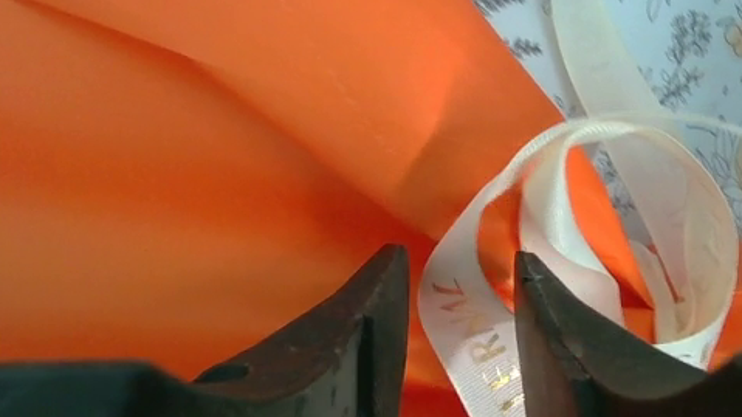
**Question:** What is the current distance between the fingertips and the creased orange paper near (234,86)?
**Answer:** 6.8 centimeters

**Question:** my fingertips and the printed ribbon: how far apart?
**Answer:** 8.2 centimeters

